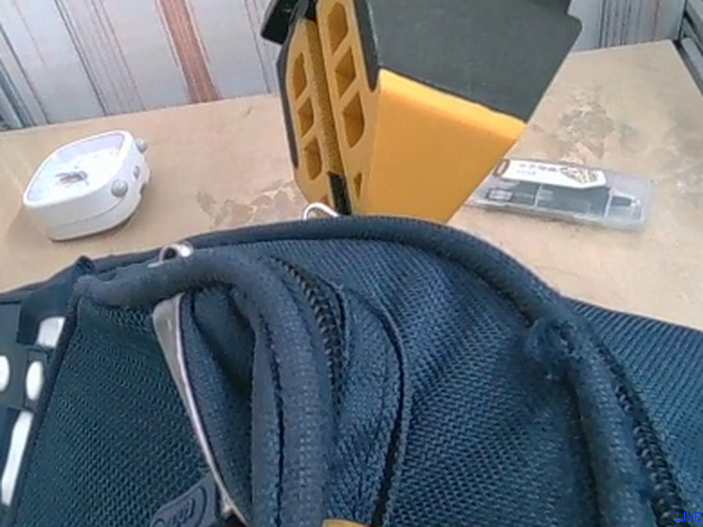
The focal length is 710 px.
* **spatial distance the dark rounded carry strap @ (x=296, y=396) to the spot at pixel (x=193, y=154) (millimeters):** 574
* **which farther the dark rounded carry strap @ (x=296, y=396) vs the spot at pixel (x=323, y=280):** spot at pixel (x=323, y=280)
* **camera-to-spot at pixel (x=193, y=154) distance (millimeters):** 625
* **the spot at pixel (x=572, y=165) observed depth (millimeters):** 504
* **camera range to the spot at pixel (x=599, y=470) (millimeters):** 93
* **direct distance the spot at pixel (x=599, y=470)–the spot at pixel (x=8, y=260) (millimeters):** 556
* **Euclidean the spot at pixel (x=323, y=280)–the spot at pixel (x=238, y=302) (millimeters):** 13
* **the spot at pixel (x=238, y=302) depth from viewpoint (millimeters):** 96
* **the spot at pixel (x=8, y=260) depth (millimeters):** 551
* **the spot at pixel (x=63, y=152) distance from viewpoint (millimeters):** 586
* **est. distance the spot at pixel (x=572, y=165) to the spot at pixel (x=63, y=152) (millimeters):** 407
